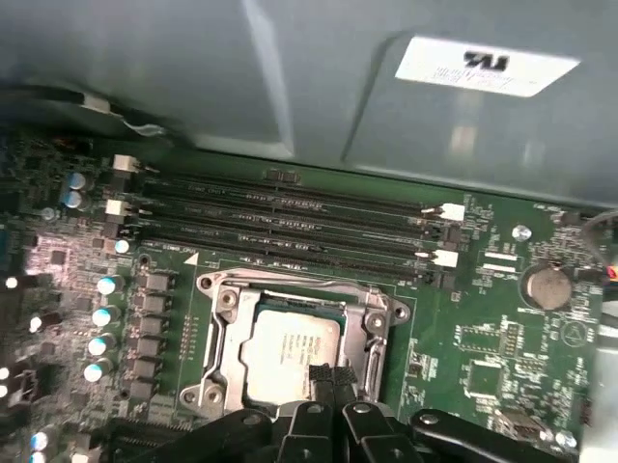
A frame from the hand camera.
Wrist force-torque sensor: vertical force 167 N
Input: How far off is the coin cell battery at 543,286 from whoever took this picture, in inches? Roughly is fine.
Output: It's about 7 inches away.
Input: Estimate how far from the lens the point at 591,190 is. I need it in inches. Roughly is fine.
Output: Its depth is about 6 inches.
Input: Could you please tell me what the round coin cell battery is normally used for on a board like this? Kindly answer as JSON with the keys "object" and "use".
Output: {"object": "coin cell battery", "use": "keeping the clock and settings powered when the computer is off"}
Input: What distance separates the green motherboard at 483,346 from the camera, in inches? Roughly is fine.
Output: I'd estimate 7 inches.
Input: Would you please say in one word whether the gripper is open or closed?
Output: Closed
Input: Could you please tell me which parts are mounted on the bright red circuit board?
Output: The circuit board is green, not red.
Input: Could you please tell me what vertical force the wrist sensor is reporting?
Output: The wrist sensor is reporting a vertical force of 167 N.
